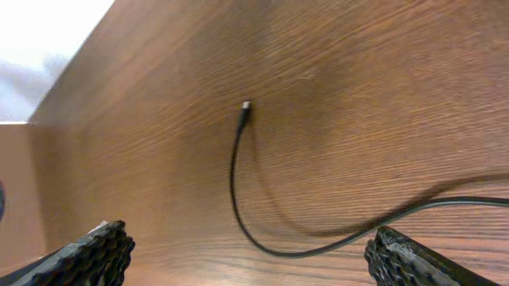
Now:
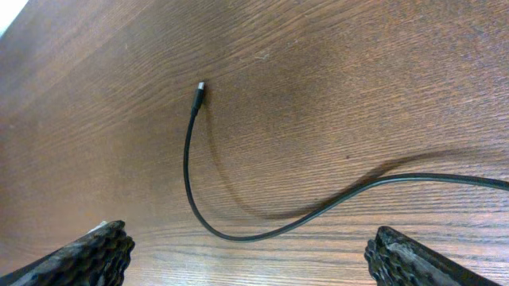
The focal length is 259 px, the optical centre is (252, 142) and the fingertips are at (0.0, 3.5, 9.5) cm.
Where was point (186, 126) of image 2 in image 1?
[231, 143]
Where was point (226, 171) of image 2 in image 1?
[270, 187]
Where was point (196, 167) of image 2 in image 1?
[241, 182]
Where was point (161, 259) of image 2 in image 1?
[206, 269]
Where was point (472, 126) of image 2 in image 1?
out of view
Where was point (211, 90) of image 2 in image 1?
[256, 109]
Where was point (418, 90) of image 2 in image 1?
[475, 109]
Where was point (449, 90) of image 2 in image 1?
out of view
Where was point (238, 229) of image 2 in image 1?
[282, 244]
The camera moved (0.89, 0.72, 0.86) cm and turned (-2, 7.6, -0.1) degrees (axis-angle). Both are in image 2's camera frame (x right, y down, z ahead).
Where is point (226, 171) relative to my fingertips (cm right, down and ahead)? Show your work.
Match in image 1: (270, 187)
Lens distortion: small
With the camera's turn undone = (270, 187) rotated by (2, -7.6, 0.1) degrees = (236, 178)
Parallax in x = 236 - 226 = 10 px
Pixels from centre = 236 - 252 = -16 px
Depth = (focal length · move right - pixels from centre · move ahead) / parallax = (259 · 0.89 - (-16) · 0.86) / 10 = (230.51 - (-13.76)) / 10 = 244.27 / 10 = 24.4 cm
Right of the camera = (x - centre x) · depth / focal length = (226 - 252) · 24.4 / 259 = -2.4 cm
Down from the camera = (y - centre y) · depth / focal length = (171 - 142) · 24.4 / 259 = 2.7 cm
From the fingertips = (right, down, depth) - fingertips = (-2.4, 2.7, 24.4) - (0.0, 3.5, 9.5) = (-2.4, -0.8, 14.9) cm
Between the fingers? no
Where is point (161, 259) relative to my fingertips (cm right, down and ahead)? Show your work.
Match in image 1: (206, 269)
Lens distortion: small
With the camera's turn undone = (206, 269) rotated by (2, -7.6, 0.1) degrees = (170, 262)
Parallax in x = 170 - 161 = 9 px, too small to triangulate
Depth ≈ 29.9 cm
Right of the camera ≈ -10.5 cm
Down from the camera ≈ 13.7 cm
From the fingertips = (right, down, depth) - fingertips = (-10.5, 13.7, 29.9) - (0.0, 3.5, 9.5) = (-10.5, 10.2, 20.4) cm
Between the fingers? no
